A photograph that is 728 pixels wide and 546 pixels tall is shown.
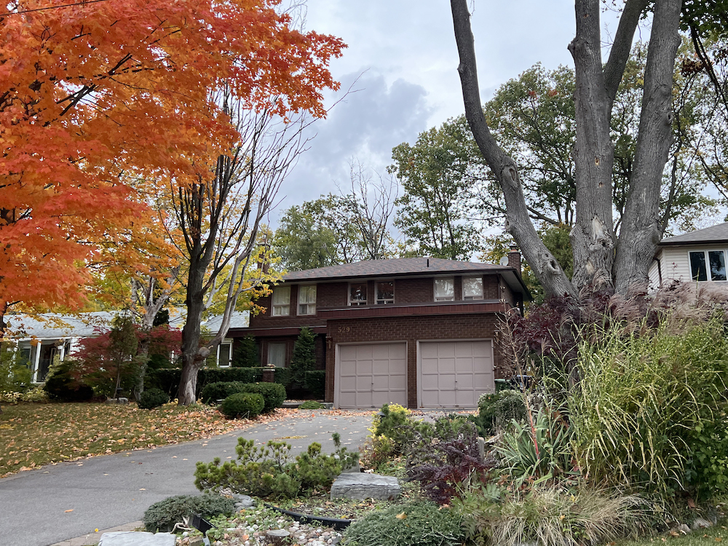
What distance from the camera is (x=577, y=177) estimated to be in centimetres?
765

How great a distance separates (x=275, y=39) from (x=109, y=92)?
9.08ft

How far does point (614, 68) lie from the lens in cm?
805

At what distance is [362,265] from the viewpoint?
2611 cm

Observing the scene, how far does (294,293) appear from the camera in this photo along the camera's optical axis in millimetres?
26078

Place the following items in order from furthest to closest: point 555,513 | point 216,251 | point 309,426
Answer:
point 216,251
point 309,426
point 555,513

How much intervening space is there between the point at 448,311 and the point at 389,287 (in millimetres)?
5448

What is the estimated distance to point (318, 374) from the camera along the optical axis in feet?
72.4

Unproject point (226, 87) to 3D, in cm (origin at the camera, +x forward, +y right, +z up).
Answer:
(1398, -350, 471)

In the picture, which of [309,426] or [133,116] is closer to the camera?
[133,116]

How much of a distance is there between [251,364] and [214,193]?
38.7 ft

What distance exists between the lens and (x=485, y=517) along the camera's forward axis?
411cm

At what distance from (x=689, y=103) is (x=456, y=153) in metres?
11.9

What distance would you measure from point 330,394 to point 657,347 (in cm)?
1623

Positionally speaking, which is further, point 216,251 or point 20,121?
point 216,251

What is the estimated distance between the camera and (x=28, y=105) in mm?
7988

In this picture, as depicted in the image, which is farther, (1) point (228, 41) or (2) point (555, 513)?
(1) point (228, 41)

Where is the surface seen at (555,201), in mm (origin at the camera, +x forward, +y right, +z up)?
(30078, 10486, 3920)

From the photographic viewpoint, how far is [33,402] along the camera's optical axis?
18.4 metres

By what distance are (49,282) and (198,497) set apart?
14.7 ft

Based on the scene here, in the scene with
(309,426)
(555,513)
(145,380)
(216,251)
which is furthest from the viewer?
(145,380)

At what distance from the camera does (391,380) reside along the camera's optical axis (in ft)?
65.1

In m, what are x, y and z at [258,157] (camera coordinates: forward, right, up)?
(14.40, -2.75, 3.02)
